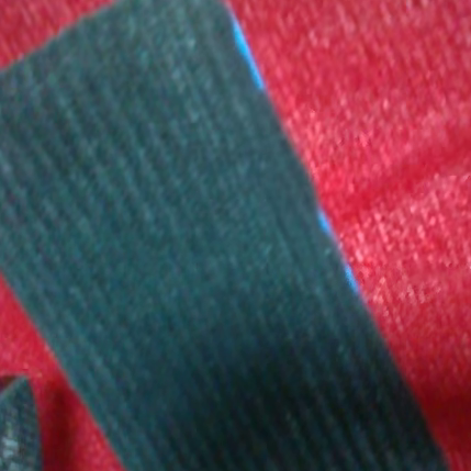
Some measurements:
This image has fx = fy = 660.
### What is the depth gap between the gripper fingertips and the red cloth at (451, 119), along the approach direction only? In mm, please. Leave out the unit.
29

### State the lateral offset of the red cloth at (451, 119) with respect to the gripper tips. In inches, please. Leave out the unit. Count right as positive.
+1.2

